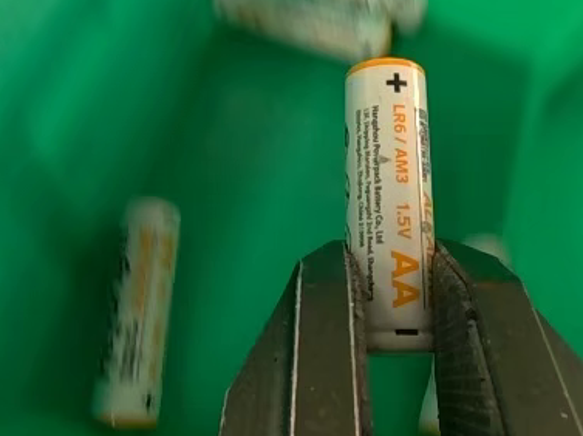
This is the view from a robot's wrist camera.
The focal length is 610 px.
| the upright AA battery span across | 1.3 centimeters |
